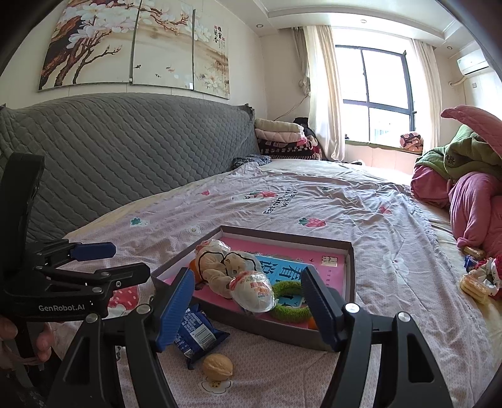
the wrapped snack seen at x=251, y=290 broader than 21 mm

Yes.

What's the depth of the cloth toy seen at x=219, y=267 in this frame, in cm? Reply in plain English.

The distance from the camera to the cloth toy seen at x=219, y=267 is 28.3 cm.

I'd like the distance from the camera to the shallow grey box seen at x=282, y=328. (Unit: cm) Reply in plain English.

The shallow grey box seen at x=282, y=328 appears at a camera distance of 18.7 cm.

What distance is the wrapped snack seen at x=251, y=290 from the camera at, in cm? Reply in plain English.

In camera coordinates, the wrapped snack seen at x=251, y=290 has a depth of 21.2 cm.

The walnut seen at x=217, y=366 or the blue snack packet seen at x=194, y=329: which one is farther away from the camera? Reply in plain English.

Between the walnut seen at x=217, y=366 and the blue snack packet seen at x=194, y=329, the more distant from the lens is the blue snack packet.

